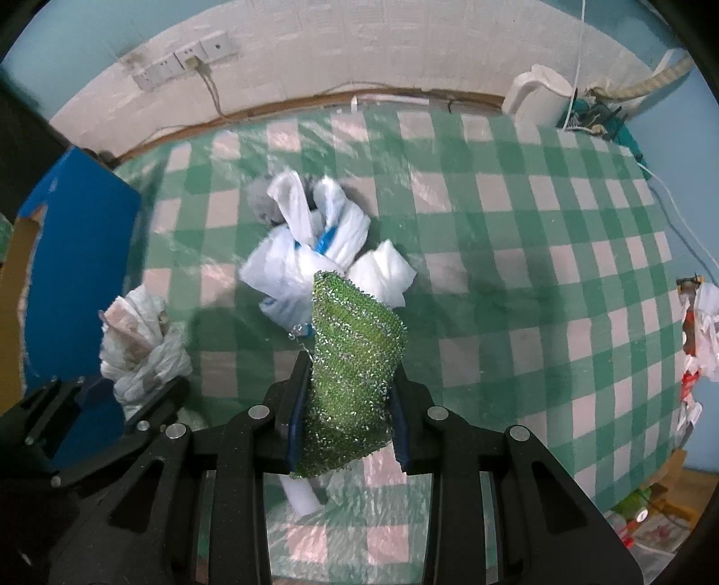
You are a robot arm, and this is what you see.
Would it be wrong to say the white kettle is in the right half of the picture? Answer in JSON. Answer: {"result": "no"}
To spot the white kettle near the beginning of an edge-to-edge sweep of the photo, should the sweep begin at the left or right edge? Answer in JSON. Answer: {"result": "right"}
